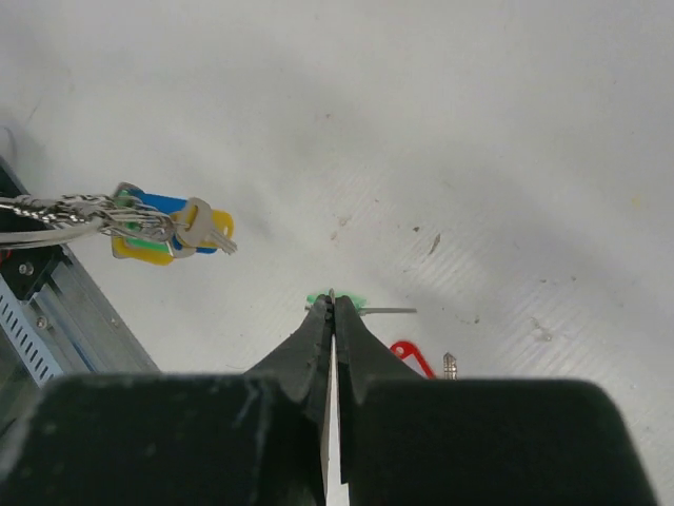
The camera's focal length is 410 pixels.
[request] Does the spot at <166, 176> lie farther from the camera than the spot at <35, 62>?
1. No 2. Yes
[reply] 1.
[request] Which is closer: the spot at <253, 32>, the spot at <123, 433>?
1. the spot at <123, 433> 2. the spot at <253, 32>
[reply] 1.
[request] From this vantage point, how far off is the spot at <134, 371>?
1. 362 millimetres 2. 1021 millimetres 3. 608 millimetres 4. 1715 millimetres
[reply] 1.
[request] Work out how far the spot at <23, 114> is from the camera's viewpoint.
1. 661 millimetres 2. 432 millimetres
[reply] 2.
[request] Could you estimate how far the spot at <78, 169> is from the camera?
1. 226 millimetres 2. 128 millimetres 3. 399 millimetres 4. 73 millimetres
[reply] 3.
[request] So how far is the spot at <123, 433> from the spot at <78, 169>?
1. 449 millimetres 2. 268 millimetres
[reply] 1.
